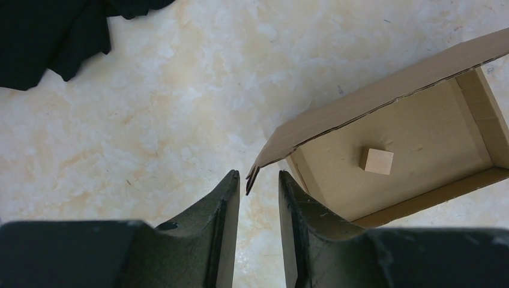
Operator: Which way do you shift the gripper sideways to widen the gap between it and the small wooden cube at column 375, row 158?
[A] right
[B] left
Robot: [B] left
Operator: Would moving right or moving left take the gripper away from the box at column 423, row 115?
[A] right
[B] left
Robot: [B] left
